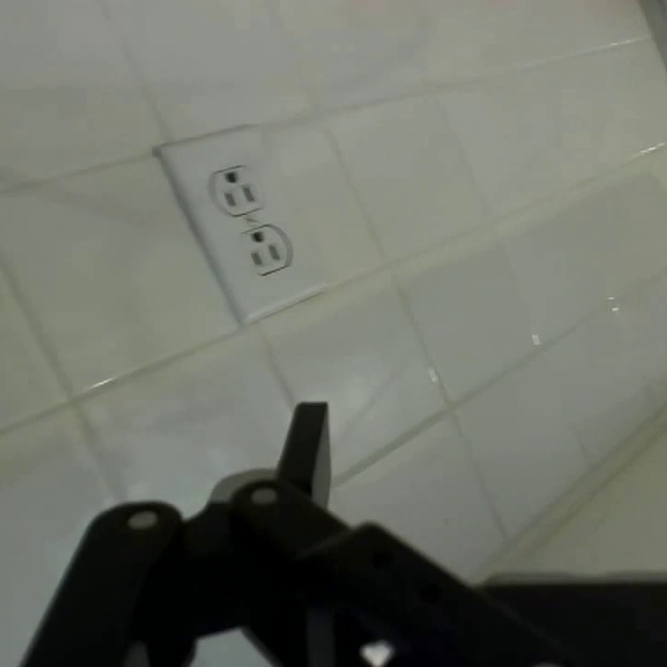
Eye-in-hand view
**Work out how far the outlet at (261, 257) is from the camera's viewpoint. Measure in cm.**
The camera is 44.8 centimeters from the outlet at (261, 257).

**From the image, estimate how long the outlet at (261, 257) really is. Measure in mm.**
I'd guess 121 millimeters.

